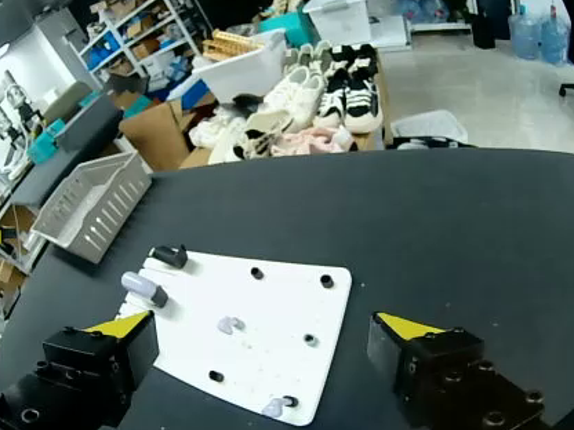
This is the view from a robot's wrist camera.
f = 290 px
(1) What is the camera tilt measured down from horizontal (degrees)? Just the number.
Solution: 45
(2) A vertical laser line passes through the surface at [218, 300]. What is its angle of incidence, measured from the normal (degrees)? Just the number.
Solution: 0
